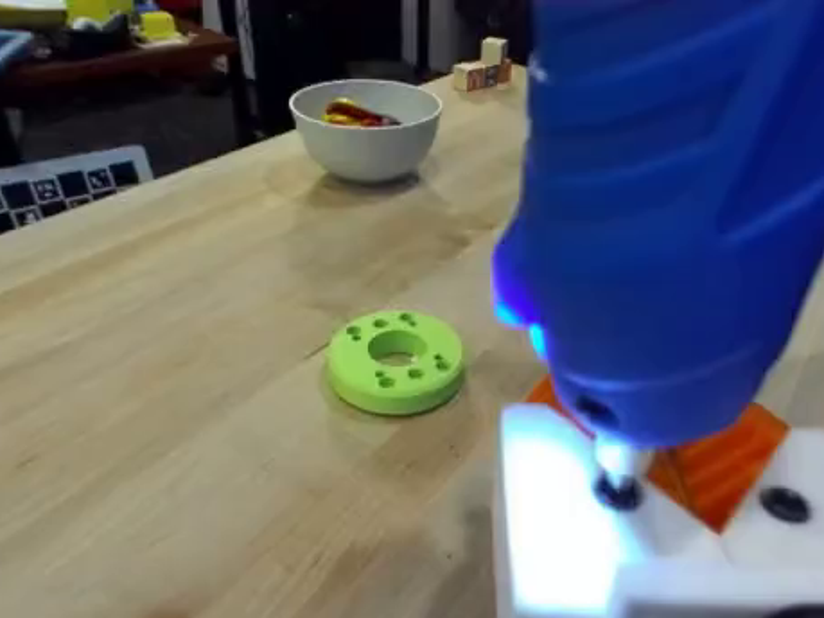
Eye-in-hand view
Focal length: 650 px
1. Could you tell me whether the light green disc at (x=394, y=351) would fit into a gap 0.2 m wide?
[A] No [B] Yes
B
2. For the white bowl at (x=377, y=153) and the light green disc at (x=394, y=351), which is farther from the camera?
[A] the white bowl [B] the light green disc
A
